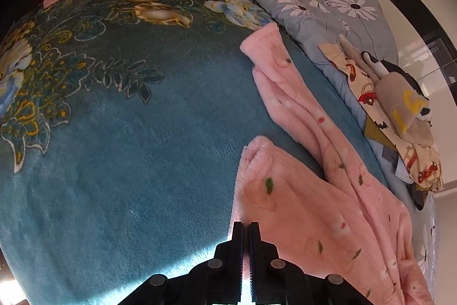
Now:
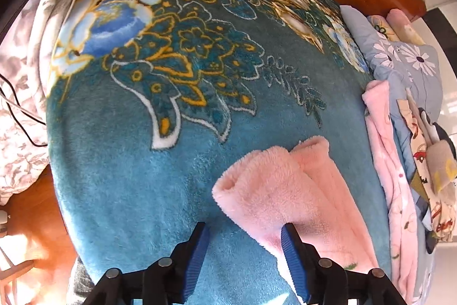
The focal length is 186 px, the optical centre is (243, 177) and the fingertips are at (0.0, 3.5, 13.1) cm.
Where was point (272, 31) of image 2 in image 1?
[116, 35]
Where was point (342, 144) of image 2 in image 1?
[188, 109]
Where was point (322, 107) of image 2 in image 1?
[156, 81]
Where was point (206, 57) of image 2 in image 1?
[43, 94]
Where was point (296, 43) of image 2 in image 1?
[144, 33]
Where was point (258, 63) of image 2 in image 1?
[83, 75]
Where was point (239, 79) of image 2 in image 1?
[62, 99]
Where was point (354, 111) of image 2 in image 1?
[226, 69]
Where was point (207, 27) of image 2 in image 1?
[53, 66]
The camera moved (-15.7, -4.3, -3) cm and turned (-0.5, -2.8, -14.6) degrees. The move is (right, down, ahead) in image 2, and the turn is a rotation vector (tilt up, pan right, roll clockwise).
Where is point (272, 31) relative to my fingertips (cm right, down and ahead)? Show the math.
In image 1: (116, 35)
Lens distortion: too large to triangulate
Depth ≈ 19.4 cm
Right of the camera ≈ 4.0 cm
Down from the camera ≈ -20.0 cm
Offset = (right, down, depth) - fingertips = (4.0, -20.0, 19.4) - (0.0, 3.5, 13.1) = (4.0, -23.5, 6.3) cm
Between the fingers? no
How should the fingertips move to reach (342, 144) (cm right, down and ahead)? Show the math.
In image 1: (188, 109)
Lens distortion: too large to triangulate
Depth ≈ 21.6 cm
Right of the camera ≈ 13.0 cm
Down from the camera ≈ -4.4 cm
Offset = (right, down, depth) - fingertips = (13.0, -4.4, 21.6) - (0.0, 3.5, 13.1) = (13.0, -7.9, 8.5) cm
Between the fingers? no
